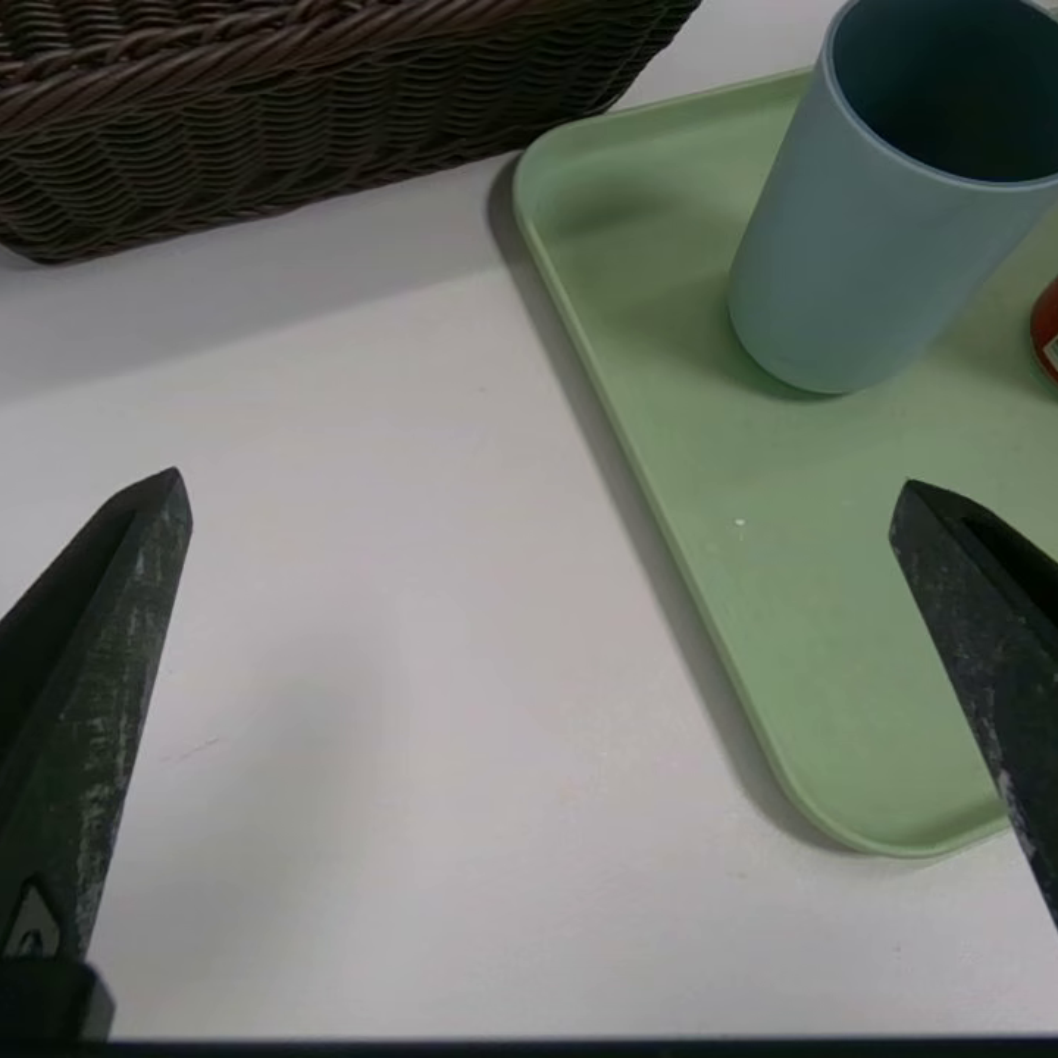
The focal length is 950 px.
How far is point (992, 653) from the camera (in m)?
0.101
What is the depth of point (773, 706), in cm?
26.9
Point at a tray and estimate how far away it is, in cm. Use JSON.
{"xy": [776, 465], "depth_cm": 30.1}
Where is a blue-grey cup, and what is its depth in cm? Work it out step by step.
Position in the image: (952, 122)
Edge pixels: (802, 98), (994, 268)
Size in the image = sqrt((994 - 802)**2 + (268 - 98)**2) = 256 px
Physical size ~ 6.8 cm
Distance = focal length * physical size / size in the image = 950 * 6.8 / 256 = 25.2 cm
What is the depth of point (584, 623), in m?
0.281
